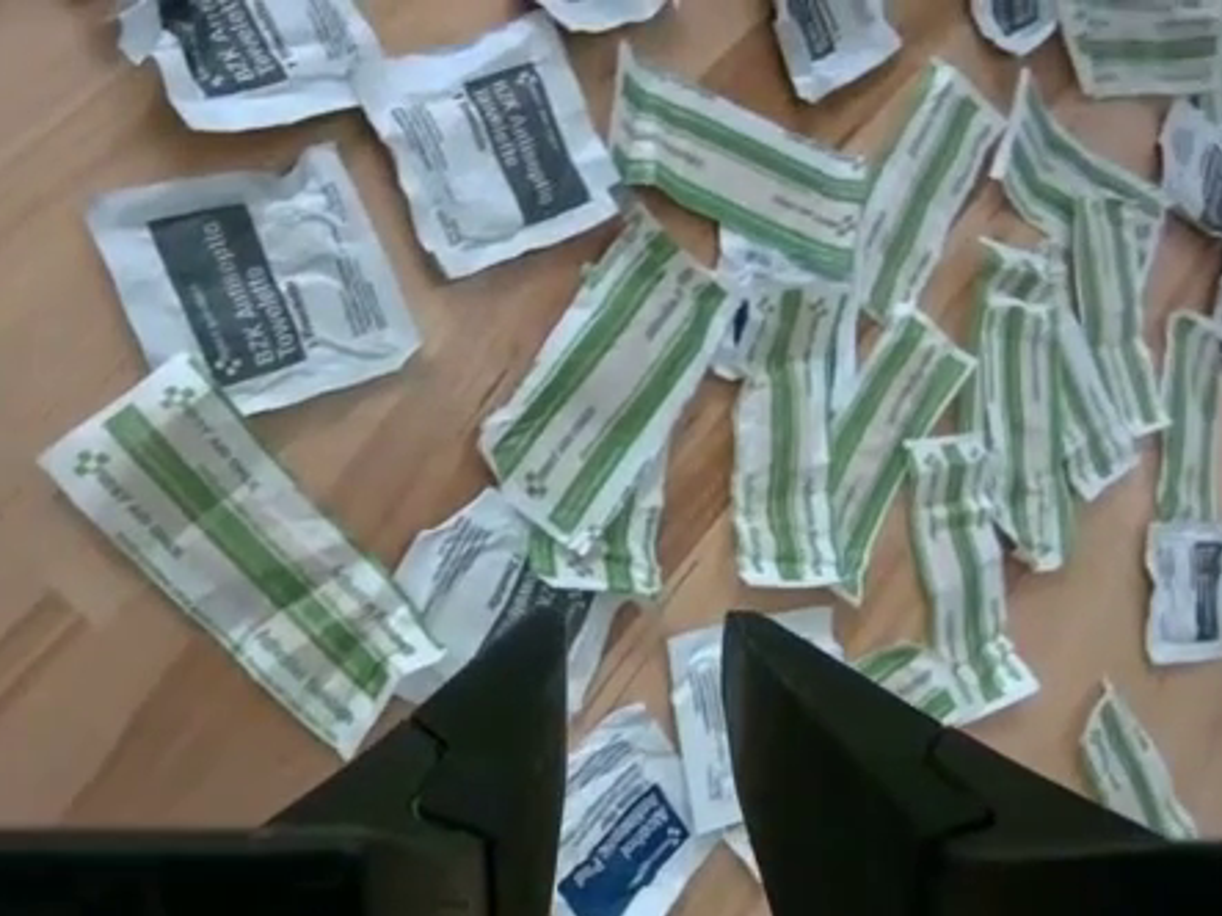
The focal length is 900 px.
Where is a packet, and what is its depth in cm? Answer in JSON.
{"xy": [241, 252], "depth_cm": 18.6}
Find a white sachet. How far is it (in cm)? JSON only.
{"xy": [475, 108], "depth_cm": 21.2}
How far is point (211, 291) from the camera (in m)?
0.183
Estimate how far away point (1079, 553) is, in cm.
30.2
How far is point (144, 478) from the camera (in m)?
0.176
